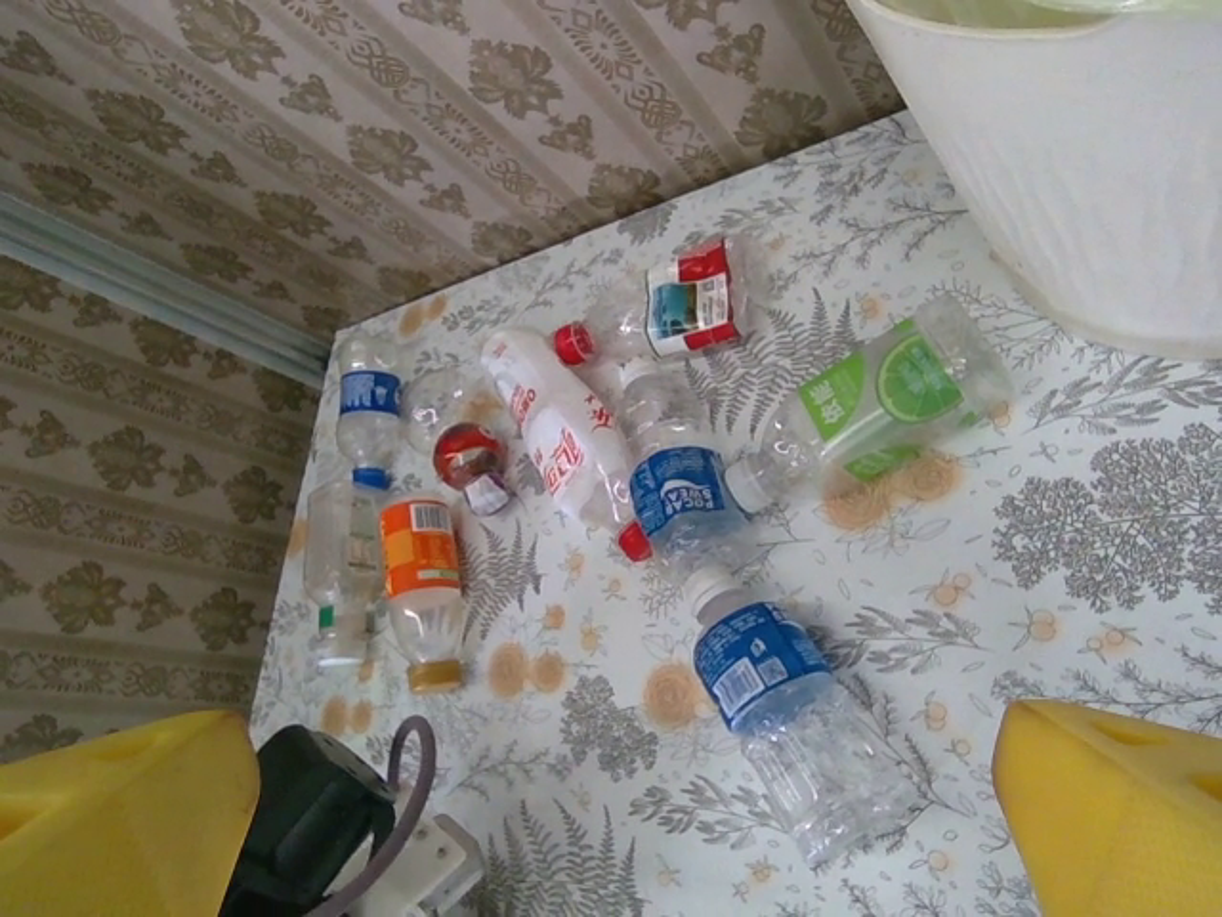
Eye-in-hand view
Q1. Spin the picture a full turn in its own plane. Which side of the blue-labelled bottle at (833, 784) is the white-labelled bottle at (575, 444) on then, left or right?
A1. left

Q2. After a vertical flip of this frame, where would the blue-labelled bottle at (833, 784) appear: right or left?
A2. right

